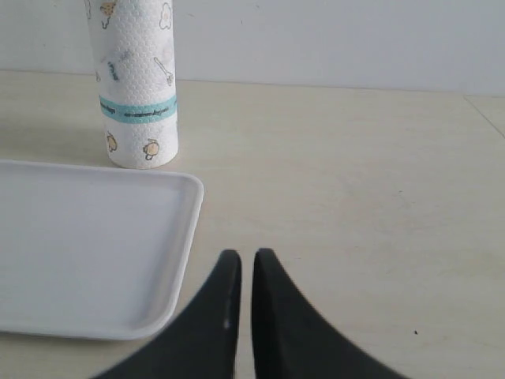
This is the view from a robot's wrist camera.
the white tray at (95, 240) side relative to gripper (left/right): Left.
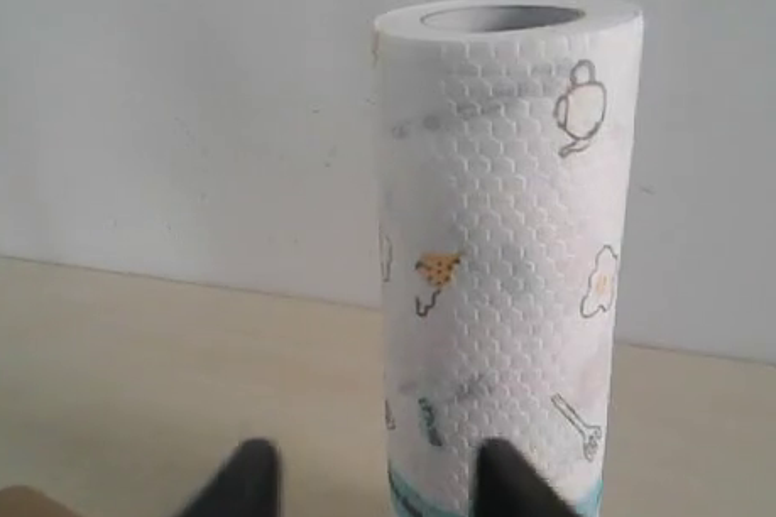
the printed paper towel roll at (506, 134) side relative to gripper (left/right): Right.
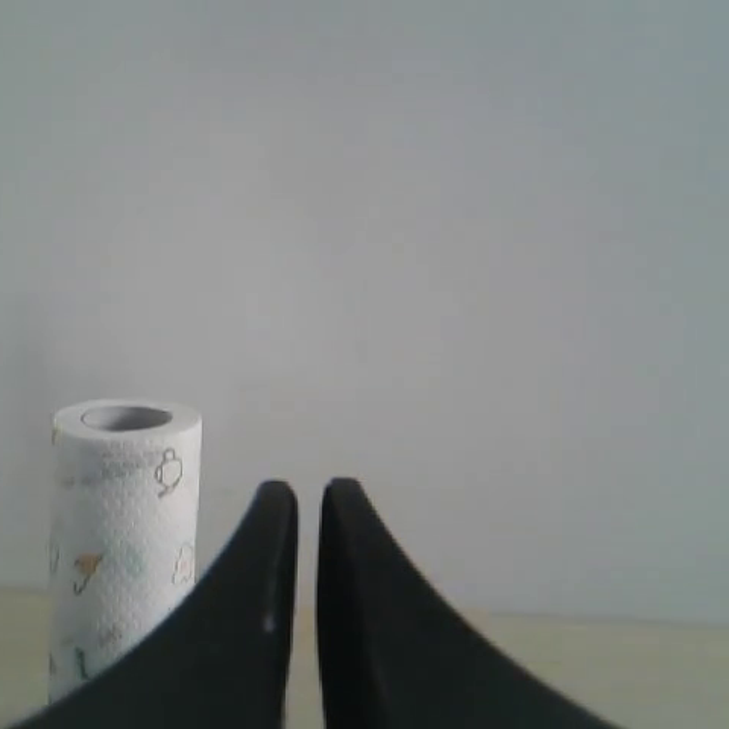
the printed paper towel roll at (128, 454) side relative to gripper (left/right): Left.
